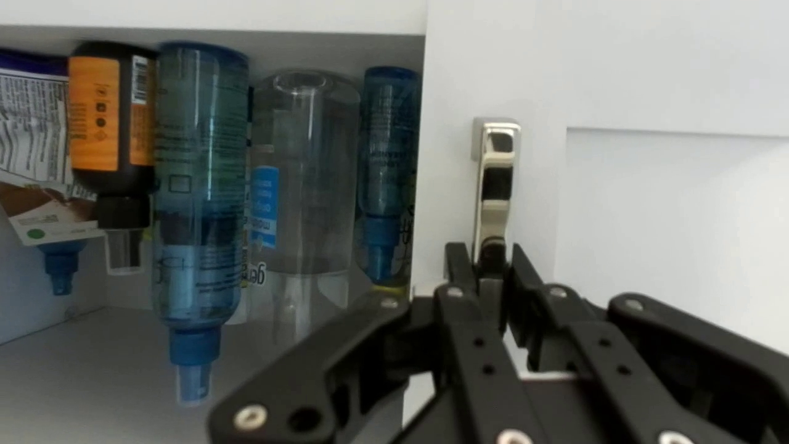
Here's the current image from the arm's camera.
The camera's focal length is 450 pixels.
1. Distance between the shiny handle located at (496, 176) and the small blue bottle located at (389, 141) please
11.8 cm.
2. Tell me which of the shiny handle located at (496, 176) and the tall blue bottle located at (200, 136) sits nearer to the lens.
The shiny handle.
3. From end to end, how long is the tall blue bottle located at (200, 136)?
19.6 cm.
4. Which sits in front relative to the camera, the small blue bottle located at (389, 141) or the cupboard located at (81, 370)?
The small blue bottle.
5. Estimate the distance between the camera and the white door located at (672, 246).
18.0 cm.
